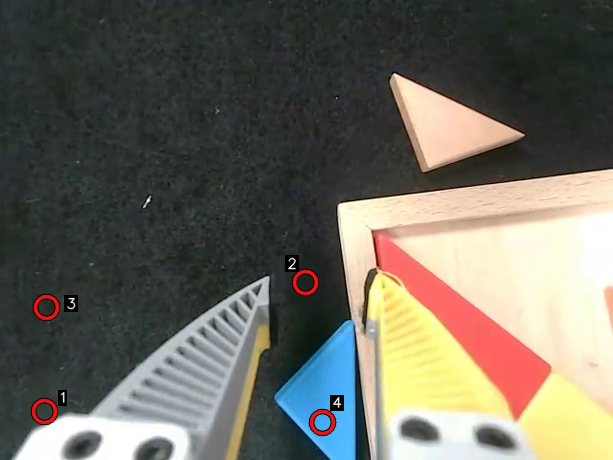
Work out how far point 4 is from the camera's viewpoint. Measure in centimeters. 13.1 centimetres
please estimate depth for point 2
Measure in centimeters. 14.7 centimetres
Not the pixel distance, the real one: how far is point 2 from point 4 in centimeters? 4.3 centimetres
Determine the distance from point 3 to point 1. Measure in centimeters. 3.3 centimetres
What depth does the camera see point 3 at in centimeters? 14.6 centimetres
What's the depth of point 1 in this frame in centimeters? 14.0 centimetres
